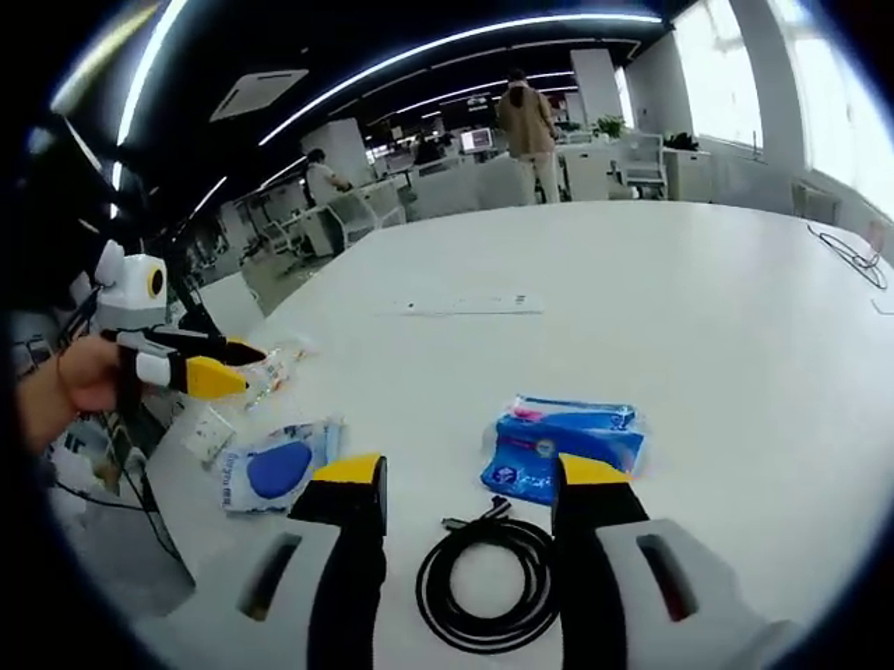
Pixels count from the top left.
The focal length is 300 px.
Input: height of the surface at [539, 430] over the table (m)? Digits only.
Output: 0.026
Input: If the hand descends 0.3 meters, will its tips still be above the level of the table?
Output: no
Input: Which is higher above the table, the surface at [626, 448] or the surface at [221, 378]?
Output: surface at [221, 378]
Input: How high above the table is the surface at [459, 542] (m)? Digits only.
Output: 0.016
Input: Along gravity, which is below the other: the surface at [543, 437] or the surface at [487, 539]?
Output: surface at [487, 539]
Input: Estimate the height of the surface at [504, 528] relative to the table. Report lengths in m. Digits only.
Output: 0.018
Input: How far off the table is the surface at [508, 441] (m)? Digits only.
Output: 0.018
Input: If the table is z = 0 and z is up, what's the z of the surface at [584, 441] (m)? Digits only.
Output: 0.022
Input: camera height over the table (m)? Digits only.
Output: 0.250
